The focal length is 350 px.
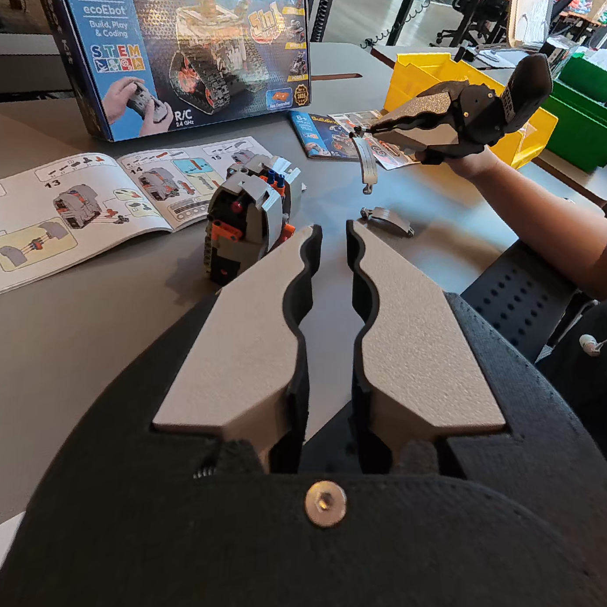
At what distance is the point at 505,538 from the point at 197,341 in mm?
67

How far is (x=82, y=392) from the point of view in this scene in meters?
0.267

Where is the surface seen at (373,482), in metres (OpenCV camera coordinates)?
(0.011, 0.026, 0.056)

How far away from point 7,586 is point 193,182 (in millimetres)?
395

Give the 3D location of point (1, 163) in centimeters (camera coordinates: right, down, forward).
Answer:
(-29.3, -14.1, 36.0)

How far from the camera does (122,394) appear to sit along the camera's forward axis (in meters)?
0.077

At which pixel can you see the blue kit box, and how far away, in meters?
[189,11], 0.369 meters

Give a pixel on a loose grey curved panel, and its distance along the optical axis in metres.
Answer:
(387, 219), 0.435 metres

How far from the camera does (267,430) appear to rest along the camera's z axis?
7.6cm

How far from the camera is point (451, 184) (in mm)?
560

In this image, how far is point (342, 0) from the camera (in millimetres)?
3911

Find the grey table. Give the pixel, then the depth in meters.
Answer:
(53,361), 0.274 meters

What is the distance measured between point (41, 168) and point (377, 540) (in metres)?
0.433

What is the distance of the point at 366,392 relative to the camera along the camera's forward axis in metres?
0.072

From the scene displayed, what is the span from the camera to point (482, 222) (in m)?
0.515

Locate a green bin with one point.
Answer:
(589, 115)

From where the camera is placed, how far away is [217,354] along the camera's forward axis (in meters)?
0.082

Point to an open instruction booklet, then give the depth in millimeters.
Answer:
[53,201], 339 millimeters
